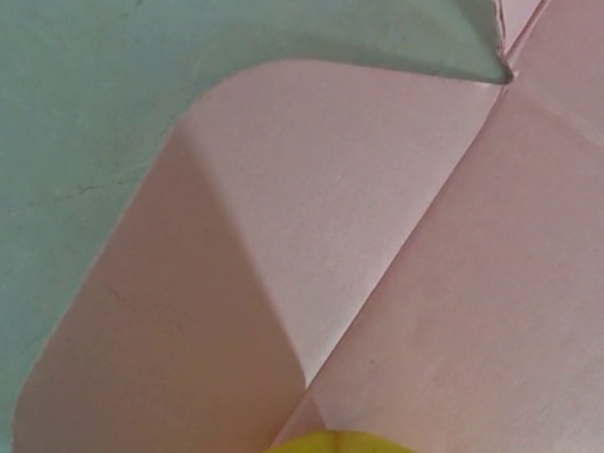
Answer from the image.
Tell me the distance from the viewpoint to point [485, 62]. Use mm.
approximately 84 mm

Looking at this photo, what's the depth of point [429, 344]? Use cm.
approximately 9 cm

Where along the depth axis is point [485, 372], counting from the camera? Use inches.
approximately 4 in

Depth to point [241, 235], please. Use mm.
approximately 86 mm

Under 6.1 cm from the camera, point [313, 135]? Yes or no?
no

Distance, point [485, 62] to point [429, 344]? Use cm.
approximately 4 cm

